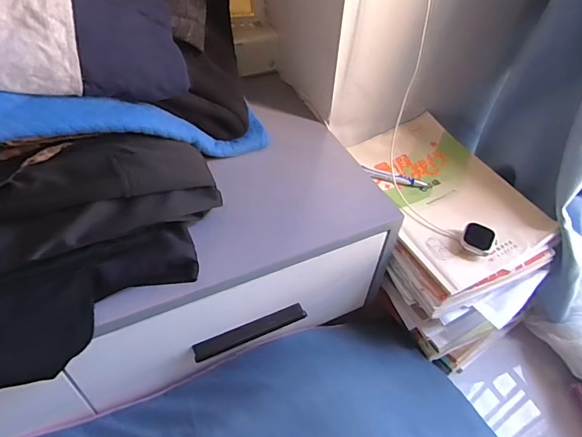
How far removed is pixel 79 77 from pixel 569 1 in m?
0.63

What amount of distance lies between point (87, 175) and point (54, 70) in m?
0.10

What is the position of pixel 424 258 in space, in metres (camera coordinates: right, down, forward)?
(0.174, 0.051, 0.537)

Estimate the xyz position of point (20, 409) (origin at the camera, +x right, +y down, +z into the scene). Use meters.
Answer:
(-0.289, 0.204, 0.476)

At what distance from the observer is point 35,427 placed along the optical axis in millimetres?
482

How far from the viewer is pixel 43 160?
0.43 meters

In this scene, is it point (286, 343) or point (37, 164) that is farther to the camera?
point (286, 343)

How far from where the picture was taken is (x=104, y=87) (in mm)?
449

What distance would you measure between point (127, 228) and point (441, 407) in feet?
1.42

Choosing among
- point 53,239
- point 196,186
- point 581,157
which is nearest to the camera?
point 53,239

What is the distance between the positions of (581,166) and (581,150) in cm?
2.1

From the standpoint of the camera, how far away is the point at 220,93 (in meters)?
0.55

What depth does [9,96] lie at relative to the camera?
41.2 centimetres

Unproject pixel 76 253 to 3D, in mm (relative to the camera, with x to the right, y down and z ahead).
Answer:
(-196, 31, 401)

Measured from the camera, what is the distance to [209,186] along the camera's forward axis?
482 millimetres

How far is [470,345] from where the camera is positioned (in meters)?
0.66

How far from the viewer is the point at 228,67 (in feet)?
2.00

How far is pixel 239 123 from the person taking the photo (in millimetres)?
548

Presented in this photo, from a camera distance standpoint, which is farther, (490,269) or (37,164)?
(490,269)

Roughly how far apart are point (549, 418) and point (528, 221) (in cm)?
32.9

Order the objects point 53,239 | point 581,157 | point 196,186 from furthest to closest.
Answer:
point 581,157 > point 196,186 > point 53,239

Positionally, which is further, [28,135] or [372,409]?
[372,409]

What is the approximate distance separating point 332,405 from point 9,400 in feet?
1.14
